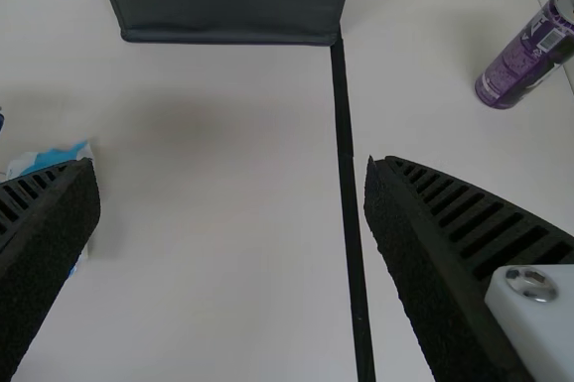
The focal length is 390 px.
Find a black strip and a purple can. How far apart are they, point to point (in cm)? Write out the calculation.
Black strip: at (340, 78), depth ≈ 52.1 cm
Purple can: at (544, 45), depth ≈ 39.7 cm
Gap across the image ≈ 18.7 cm
Depth gap = 52.1 − 39.7 = 12.4 cm
Total distance = √(gap across the image² + depth gap²) = √(18.7² + 12.4²) = 22.4 cm
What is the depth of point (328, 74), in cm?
52.3
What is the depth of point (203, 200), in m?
0.447
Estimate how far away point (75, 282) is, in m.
0.408
